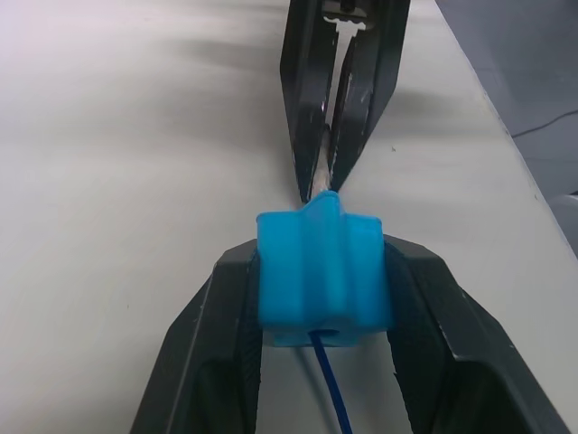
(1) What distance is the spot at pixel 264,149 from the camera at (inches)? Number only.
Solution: 5.2
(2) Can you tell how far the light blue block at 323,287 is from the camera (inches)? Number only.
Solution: 3.0
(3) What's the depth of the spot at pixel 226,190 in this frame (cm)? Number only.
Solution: 12.1
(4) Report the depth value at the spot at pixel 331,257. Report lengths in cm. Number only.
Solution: 8.0
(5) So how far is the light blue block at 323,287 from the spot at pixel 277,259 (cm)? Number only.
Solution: 1.3
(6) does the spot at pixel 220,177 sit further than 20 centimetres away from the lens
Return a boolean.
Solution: False
